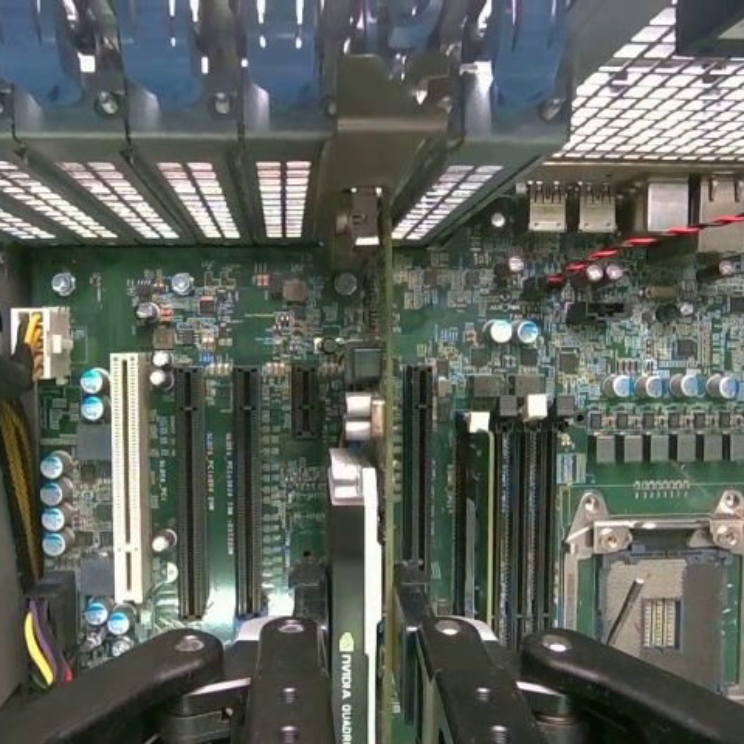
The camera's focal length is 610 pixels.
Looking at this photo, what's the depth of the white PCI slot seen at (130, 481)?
About 21.0 centimetres
